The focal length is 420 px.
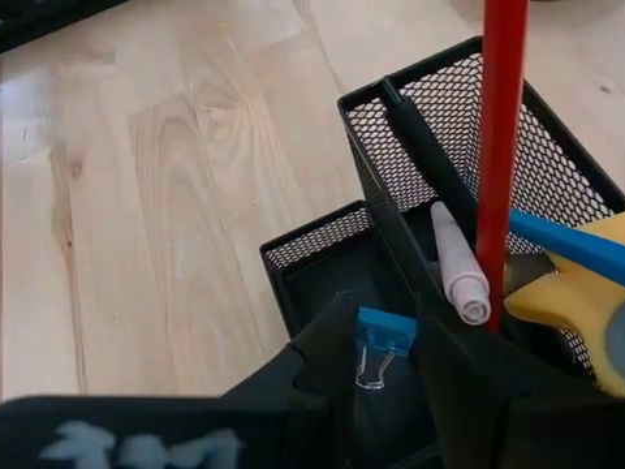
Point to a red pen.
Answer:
(499, 130)

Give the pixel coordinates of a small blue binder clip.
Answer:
[384,335]

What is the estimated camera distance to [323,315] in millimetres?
90

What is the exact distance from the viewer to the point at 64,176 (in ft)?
0.95

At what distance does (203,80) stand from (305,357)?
275 mm

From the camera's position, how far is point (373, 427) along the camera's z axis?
181 millimetres

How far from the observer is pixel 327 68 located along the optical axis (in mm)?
279

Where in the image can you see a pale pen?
(460,266)

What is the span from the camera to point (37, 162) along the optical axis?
303 mm

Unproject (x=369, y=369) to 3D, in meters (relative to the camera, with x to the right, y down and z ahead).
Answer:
(0.026, 0.062, 0.192)

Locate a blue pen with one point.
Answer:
(616, 266)

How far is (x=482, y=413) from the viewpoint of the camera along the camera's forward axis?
64 millimetres

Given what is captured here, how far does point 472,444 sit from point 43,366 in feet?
0.79

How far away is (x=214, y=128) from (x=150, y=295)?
113 mm

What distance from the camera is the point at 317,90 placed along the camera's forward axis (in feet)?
0.90

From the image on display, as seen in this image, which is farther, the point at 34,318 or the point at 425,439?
the point at 34,318

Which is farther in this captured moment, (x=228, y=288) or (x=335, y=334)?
(x=228, y=288)

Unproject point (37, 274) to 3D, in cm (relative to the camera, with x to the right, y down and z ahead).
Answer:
(-16.3, 2.4, 26.2)

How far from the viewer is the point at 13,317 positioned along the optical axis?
252 mm

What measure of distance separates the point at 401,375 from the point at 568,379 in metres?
0.13

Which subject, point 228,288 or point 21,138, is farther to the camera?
point 21,138
